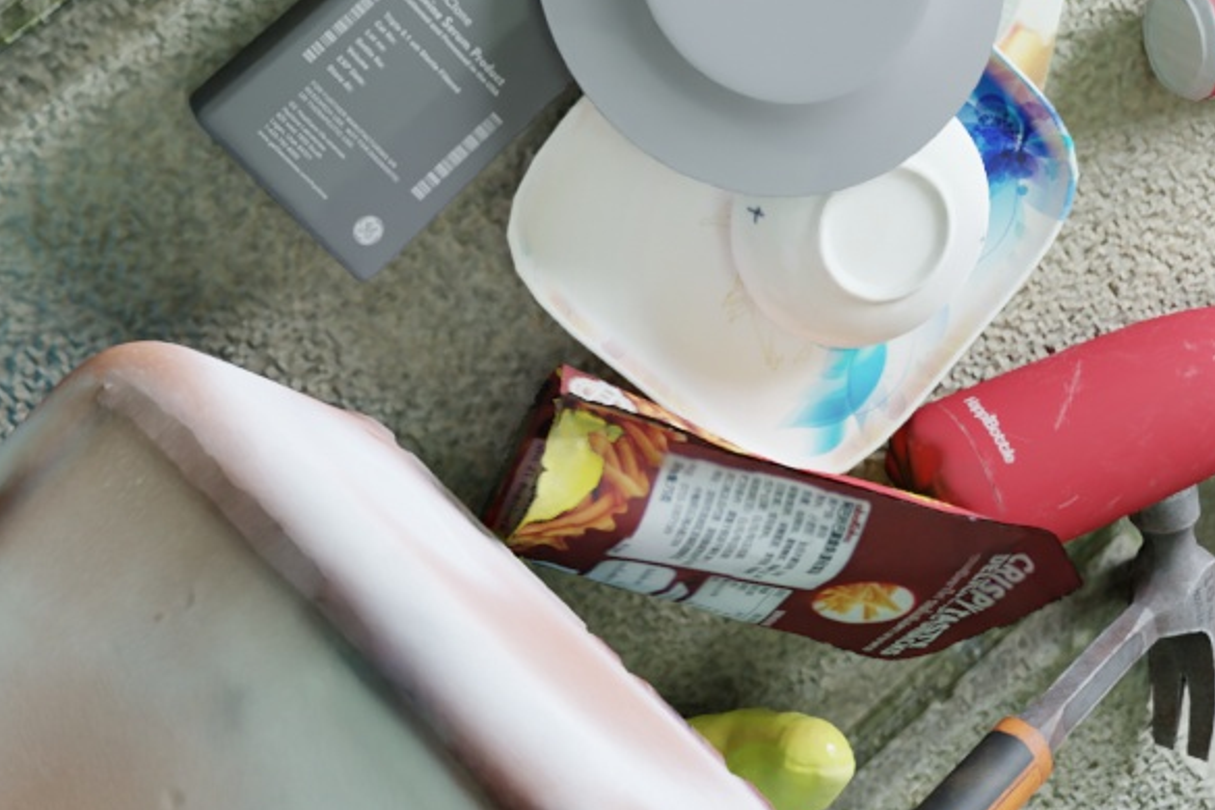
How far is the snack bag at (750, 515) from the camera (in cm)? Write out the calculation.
Opposite edges: (533, 401), (1073, 587)
Real span ≈ 21.6 cm
Span in pixels = sqrt((1073 - 533)^2 + (587 - 401)^2) = 571 px
Focal length ≈ 1910 px
Distance from the camera = focal length * real span / span in pixels = 1910 * 21.6 / 571 = 72.3 cm
